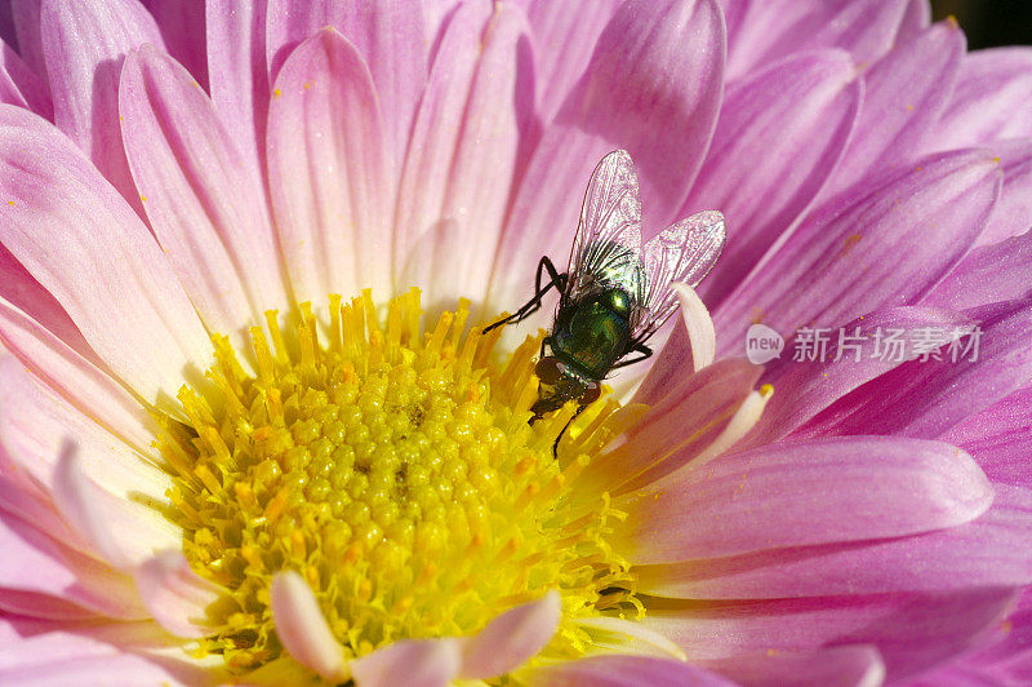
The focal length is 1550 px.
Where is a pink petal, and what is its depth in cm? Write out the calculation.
Pixel: (791, 519)
Endpoints: (615, 530), (984, 475)
Size in pixels = √((984 - 615)² + (530 - 475)²) = 373 px
True size ≈ 1.1 cm
Depth = focal length × true size / size in pixels = 1550 × 1.1 / 373 = 4.6 cm
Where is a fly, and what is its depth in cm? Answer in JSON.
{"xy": [612, 287], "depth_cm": 5.4}
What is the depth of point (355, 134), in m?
0.053
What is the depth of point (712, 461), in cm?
4.8
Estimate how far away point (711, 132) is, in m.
0.053
